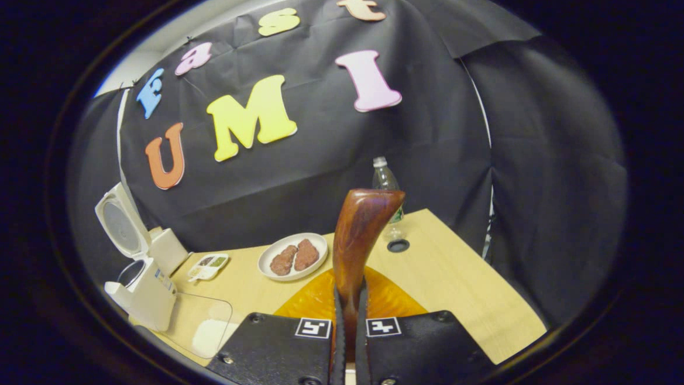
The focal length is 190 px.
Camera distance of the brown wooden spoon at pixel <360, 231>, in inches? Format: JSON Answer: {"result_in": 4}
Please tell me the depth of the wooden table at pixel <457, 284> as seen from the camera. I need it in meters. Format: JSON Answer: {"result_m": 0.25}
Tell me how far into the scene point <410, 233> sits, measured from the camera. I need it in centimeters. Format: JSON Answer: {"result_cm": 46}
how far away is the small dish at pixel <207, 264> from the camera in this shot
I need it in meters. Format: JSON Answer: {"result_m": 0.50}
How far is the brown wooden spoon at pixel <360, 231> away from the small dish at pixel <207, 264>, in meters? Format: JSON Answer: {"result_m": 0.70}
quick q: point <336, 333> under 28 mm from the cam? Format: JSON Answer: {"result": false}
